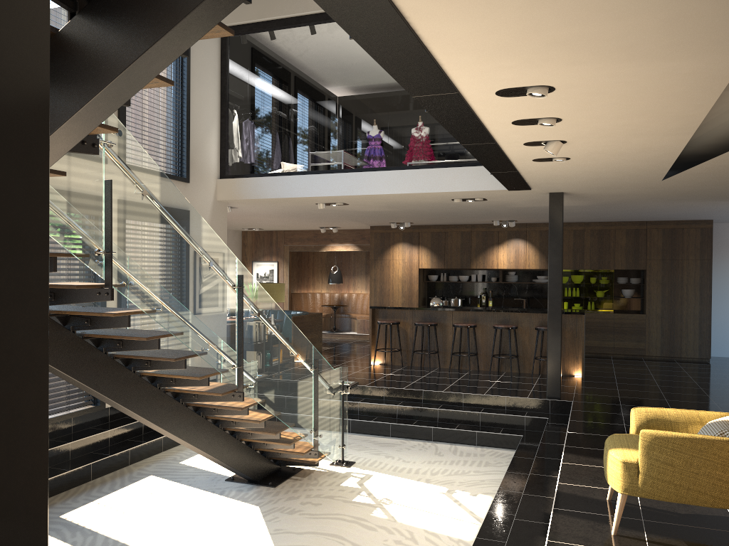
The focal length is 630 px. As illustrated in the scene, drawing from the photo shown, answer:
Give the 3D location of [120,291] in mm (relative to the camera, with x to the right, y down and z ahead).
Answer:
(-1478, 58, 3826)

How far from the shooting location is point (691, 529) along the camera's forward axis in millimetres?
4001

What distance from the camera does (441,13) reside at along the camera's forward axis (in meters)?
2.64

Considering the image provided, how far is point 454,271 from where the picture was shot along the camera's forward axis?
47.4 ft

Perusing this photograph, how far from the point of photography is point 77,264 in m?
4.91

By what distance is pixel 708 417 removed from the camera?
431cm

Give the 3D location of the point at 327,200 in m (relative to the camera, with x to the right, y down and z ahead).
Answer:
(-0.54, -1.21, 9.36)

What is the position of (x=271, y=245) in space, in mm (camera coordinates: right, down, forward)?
(-2380, -924, 16175)

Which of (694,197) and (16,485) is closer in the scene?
(16,485)

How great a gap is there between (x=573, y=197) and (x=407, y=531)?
546 centimetres

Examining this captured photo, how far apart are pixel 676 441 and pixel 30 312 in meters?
3.75

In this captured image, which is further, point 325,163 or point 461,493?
point 325,163

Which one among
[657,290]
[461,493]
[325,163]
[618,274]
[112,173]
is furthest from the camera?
[325,163]

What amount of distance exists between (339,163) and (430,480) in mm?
22180

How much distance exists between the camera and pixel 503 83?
3.59m

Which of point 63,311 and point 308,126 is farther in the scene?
point 308,126

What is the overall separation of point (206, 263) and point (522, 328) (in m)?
6.89

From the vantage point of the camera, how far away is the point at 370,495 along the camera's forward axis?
6123 millimetres

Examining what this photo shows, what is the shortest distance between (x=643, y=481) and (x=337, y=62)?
1224 inches

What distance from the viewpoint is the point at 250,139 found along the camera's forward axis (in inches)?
1256

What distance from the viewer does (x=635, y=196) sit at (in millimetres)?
8600

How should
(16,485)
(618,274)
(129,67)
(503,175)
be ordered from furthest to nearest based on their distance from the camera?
(618,274), (503,175), (129,67), (16,485)

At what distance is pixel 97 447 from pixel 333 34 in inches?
1056
